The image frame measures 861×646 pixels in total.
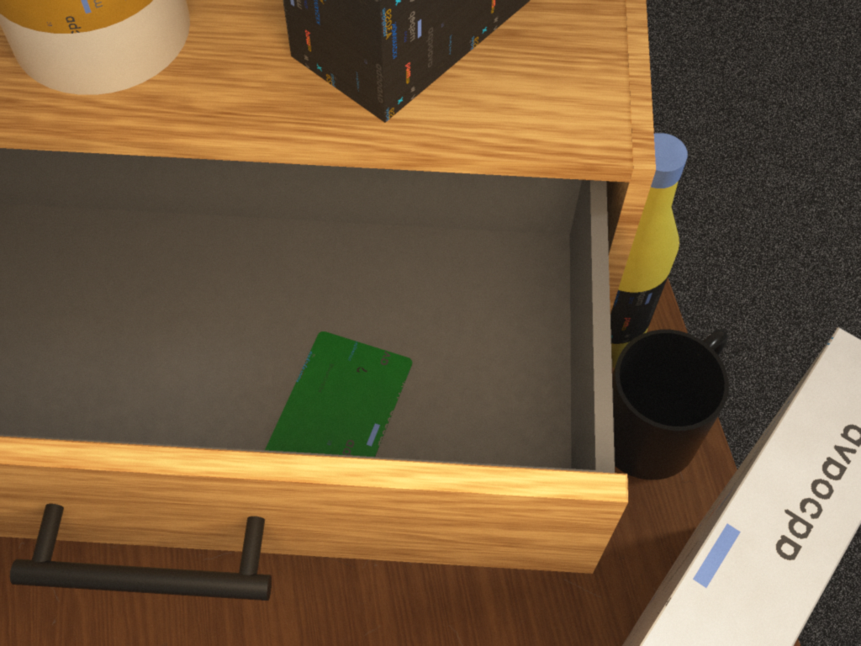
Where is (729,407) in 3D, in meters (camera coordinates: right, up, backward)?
(0.440, -0.124, -1.542)

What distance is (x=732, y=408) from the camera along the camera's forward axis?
60.68 inches

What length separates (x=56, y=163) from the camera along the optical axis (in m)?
0.570

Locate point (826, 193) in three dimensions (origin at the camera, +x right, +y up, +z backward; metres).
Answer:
(0.659, 0.216, -1.739)

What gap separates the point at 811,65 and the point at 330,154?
1619 millimetres

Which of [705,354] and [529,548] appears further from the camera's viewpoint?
[705,354]

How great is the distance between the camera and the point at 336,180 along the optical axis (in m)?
0.568

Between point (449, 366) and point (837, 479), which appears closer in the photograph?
point (837, 479)

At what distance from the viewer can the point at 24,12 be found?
1.508 feet

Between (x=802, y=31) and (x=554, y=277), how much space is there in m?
1.556

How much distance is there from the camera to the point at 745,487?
0.465 metres

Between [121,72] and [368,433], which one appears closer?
[121,72]

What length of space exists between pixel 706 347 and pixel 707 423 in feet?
0.190

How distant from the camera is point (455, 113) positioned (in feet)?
1.637

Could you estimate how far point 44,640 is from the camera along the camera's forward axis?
72.0 cm

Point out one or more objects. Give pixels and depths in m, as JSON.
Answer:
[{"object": "card", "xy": [340, 399], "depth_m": 0.545}]

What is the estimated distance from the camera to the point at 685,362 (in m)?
0.767

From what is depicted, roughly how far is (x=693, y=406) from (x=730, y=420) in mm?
780
